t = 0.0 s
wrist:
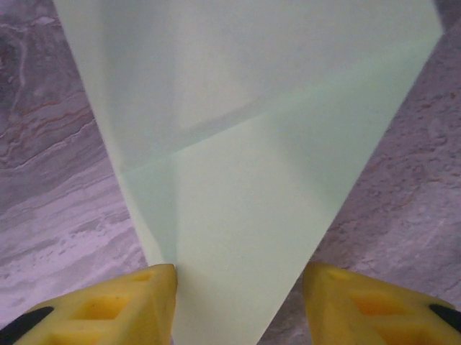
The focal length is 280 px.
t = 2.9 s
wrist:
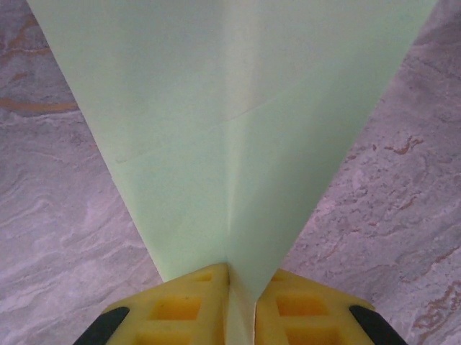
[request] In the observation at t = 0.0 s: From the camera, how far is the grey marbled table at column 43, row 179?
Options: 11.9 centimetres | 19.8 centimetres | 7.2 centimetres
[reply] 11.9 centimetres
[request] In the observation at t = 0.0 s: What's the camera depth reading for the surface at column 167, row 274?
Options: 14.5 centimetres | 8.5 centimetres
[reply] 8.5 centimetres
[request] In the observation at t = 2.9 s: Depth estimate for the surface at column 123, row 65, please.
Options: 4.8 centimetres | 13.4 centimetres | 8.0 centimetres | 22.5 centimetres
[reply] 8.0 centimetres
